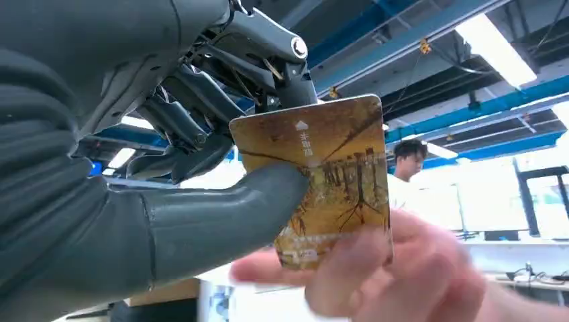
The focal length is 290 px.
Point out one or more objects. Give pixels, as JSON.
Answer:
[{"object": "yellow-brown picture card", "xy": [329, 168]}]

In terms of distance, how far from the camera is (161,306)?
88.6 centimetres
